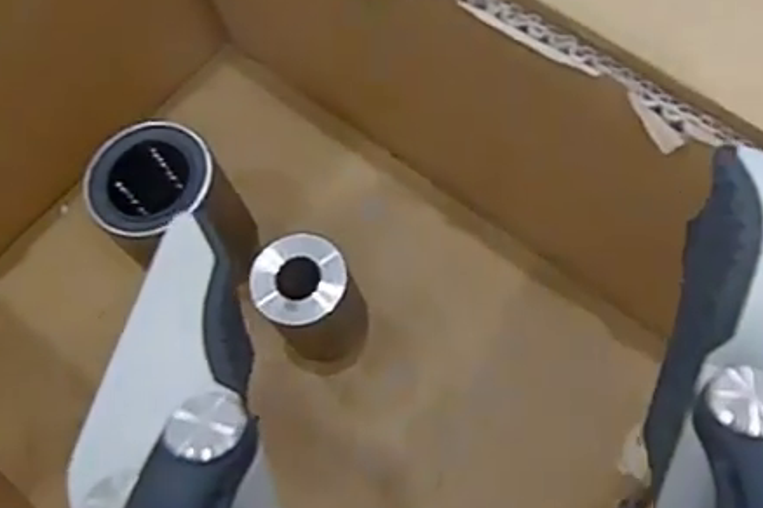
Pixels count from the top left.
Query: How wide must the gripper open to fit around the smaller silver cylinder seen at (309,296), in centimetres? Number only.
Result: 3.5
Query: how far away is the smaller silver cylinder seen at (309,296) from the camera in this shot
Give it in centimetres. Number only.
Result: 33.7
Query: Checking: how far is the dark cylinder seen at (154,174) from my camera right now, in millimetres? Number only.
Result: 344
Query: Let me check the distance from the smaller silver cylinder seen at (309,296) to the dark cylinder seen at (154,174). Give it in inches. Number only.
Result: 3.2
